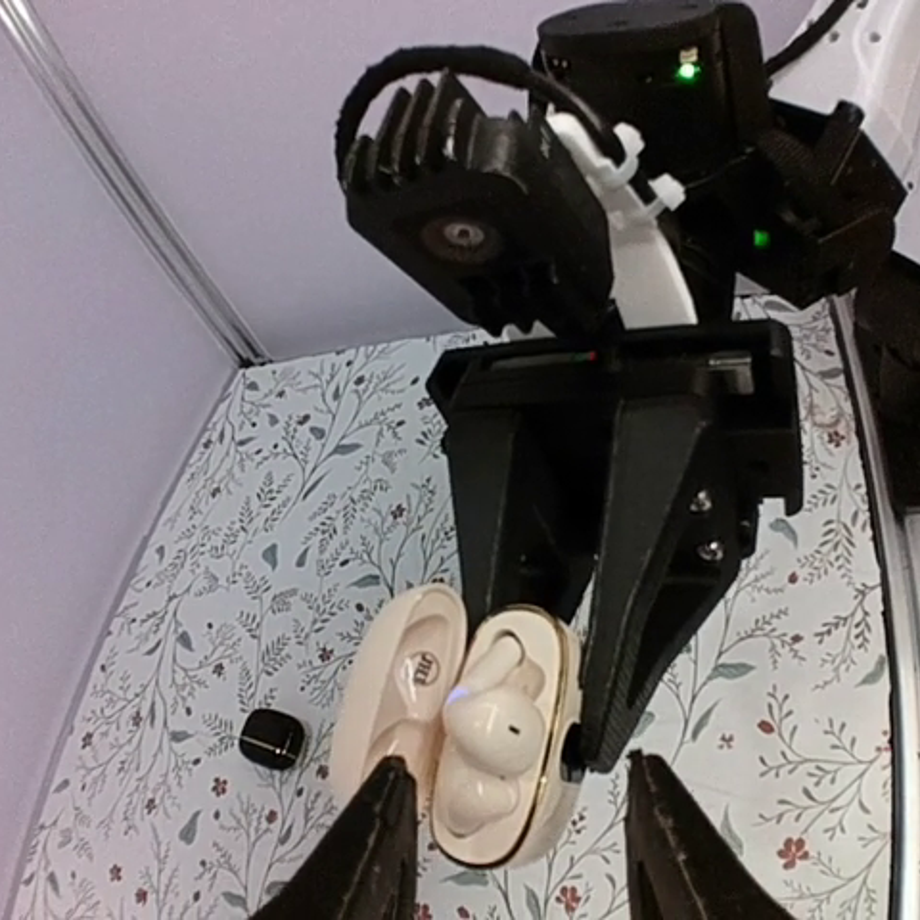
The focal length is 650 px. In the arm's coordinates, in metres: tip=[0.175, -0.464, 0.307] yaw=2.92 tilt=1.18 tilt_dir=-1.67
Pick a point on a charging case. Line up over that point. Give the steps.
Charging case: pixel (407, 669)
Where the gripper would land: (547, 799)
Offset right in the picture ≈ -0.026 m
Offset up in the picture ≈ 0.025 m
Picture right, in the arm's axes = (cos(yaw), sin(yaw)) = (cos(2.92), sin(2.92)) = (-0.976, 0.220)
Picture up, in the arm's axes = (-sin(yaw), cos(yaw)) = (-0.220, -0.976)
Move = offset right · picture right + offset up · picture up = -0.026 · (-0.976, 0.220) + 0.025 · (-0.220, -0.976) = (0.020, -0.030) m
New position = tip + move = (0.175, -0.464) + (0.020, -0.030) = (0.195, -0.494) m
Length of the move = √(0.020² + (-0.030)²) = 0.036 m
Already lined up (within 0.02 m)? 0.036 ≥ 0.02, so no
